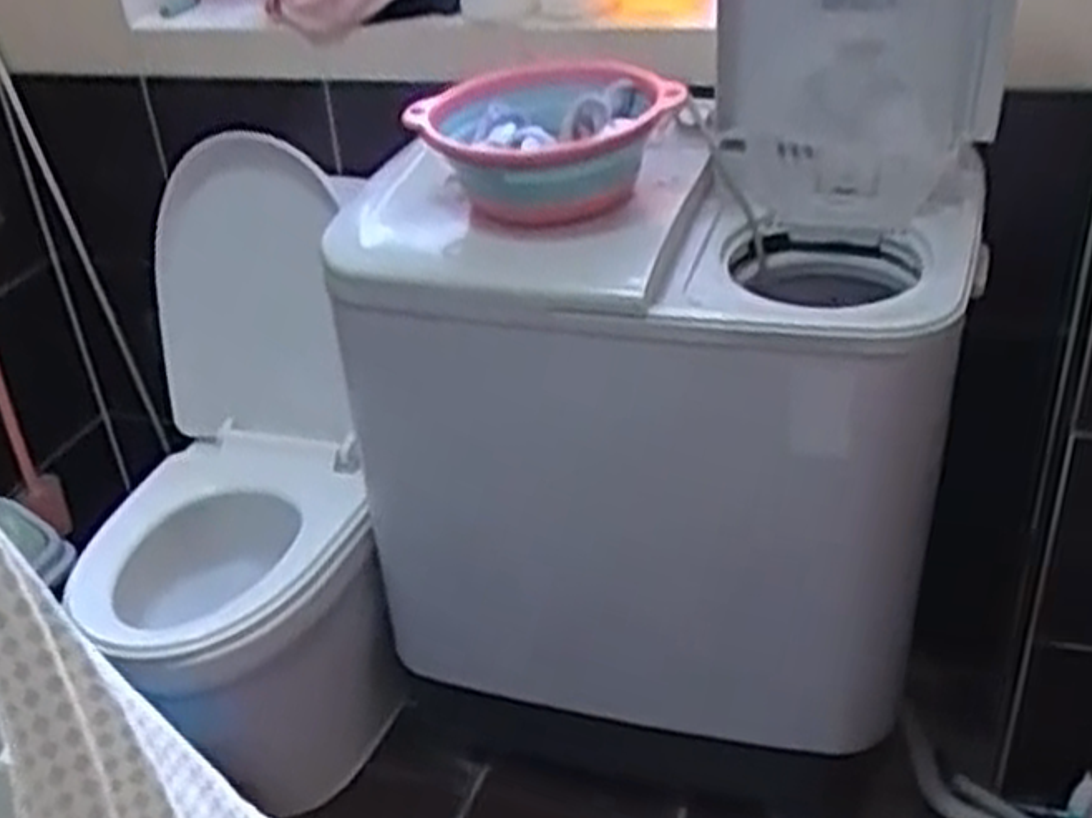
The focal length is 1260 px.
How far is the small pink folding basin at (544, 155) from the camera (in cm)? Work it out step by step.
Edges: (401, 118), (687, 99)
True size ≈ 33.8 cm
Size in the image = √((687 - 401)² + (118 - 99)²) = 287 px
Depth = focal length × true size / size in the image = 1260 × 33.8 / 287 = 148.4 cm
